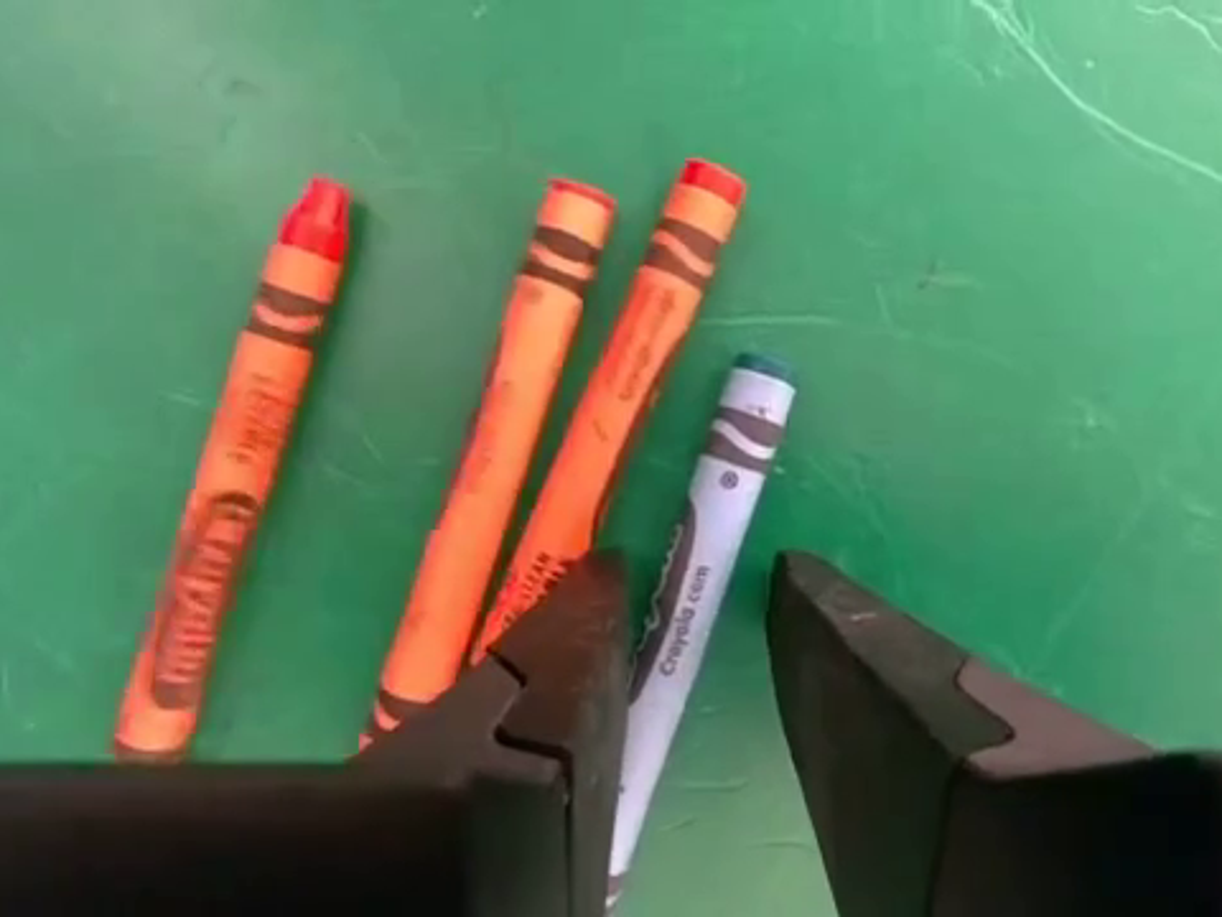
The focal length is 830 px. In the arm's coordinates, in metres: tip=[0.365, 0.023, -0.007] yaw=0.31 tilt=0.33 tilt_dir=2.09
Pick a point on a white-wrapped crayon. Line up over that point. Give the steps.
White-wrapped crayon: at (691, 574)
Going straight down, the gripper lands at: (719, 590)
Offset right in the image ~ -0.004 m
Offset up in the image ~ 0.003 m
Image right, in the arm's axes = (cos(yaw), sin(yaw)) = (cos(0.31), sin(0.31)) = (0.952, 0.305)
Image up, in the arm's axes = (-sin(yaw), cos(yaw)) = (-0.305, 0.952)
Move = offset right * image right + offset up * image up = -0.004 * (0.952, 0.305) + 0.003 * (-0.305, 0.952) = (-0.005, 0.002) m
Target = tip + move = (0.365, 0.023) + (-0.005, 0.002) = (0.360, 0.025) m
Length of the move = sqrt((-0.005)**2 + 0.002**2) = 0.005 m
Lined up already (within 0.02 m)? 0.005 < 0.02, so yes
